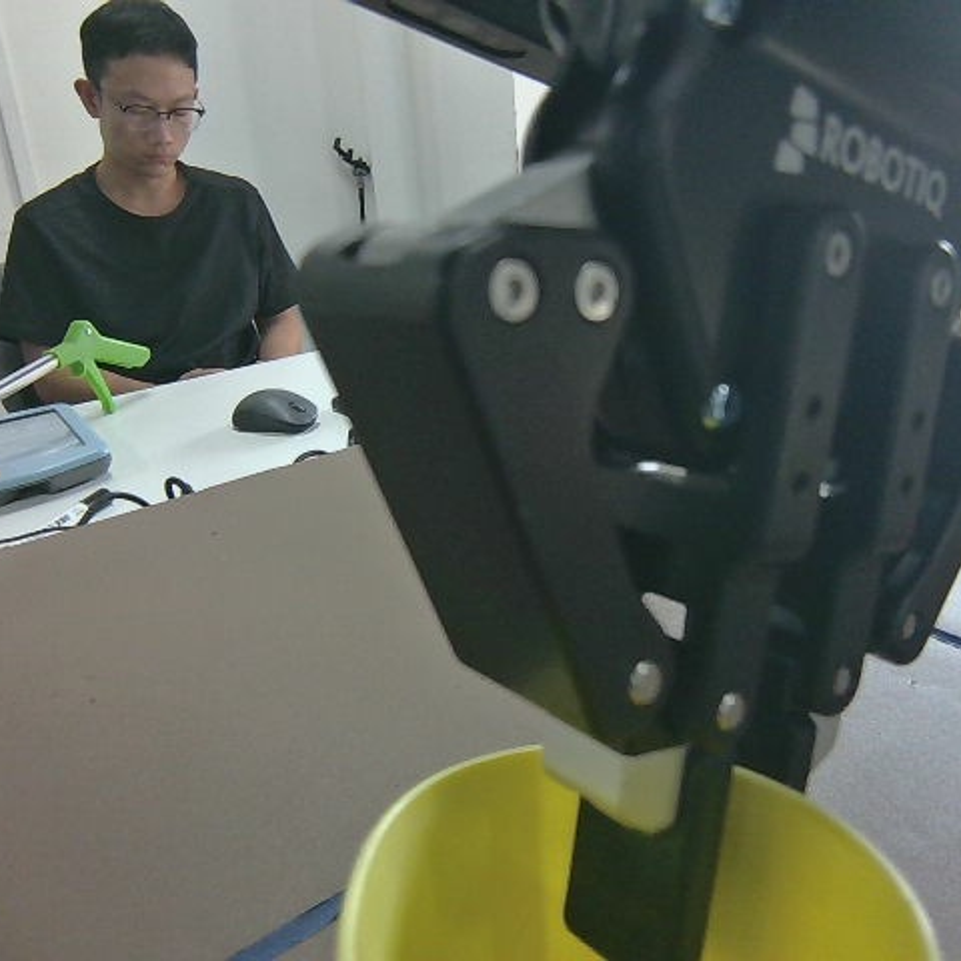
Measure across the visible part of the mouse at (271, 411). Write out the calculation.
Actual span ≈ 9.5 cm
Edge pixels: (235, 411), (317, 411)
Apparent span = 317 - 235 = 82 px
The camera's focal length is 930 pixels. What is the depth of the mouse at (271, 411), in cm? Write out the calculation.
Distance from the camera = focal length × actual span / apparent span = 930 × 9.5 / 82 = 107.7 cm
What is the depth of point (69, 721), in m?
0.420
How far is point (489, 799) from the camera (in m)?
0.142
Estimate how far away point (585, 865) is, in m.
0.137
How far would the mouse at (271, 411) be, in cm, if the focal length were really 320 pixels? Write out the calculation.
Distance from the camera = focal length × actual span / apparent span = 320 × 9.5 / 82 = 37.1 cm
